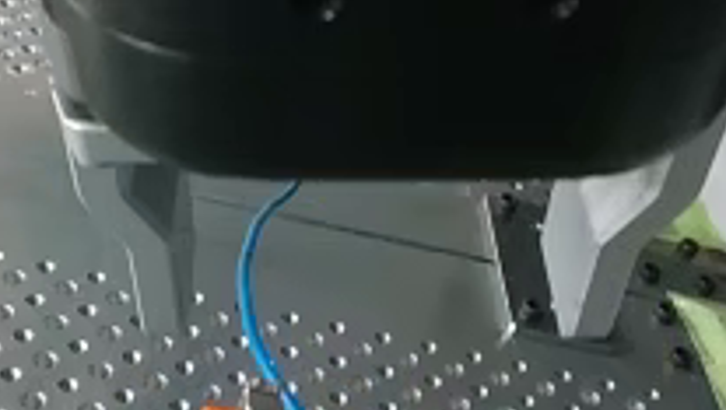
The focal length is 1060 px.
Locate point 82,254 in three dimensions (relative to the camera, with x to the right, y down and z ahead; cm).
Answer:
(-11.3, 2.0, 42.4)

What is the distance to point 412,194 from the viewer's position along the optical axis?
1.743 ft

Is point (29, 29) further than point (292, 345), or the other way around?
point (29, 29)

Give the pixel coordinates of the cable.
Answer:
(243, 306)

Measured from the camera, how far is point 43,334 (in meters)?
0.383

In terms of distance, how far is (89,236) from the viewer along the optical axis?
43.3cm

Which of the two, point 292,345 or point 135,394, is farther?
point 292,345

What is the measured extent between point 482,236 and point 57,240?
0.204 m

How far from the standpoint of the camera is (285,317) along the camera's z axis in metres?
0.434

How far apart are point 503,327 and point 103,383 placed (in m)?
0.181

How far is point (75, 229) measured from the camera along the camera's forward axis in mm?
435

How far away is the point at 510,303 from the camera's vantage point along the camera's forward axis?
47.6 cm

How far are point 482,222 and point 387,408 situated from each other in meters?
0.149

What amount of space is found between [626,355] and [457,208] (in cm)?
11.0

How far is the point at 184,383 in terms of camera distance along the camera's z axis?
1.258 ft

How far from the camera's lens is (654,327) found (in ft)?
1.642

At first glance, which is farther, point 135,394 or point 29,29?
point 29,29

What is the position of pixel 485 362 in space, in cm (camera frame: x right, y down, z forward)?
(5.1, 6.6, 44.4)
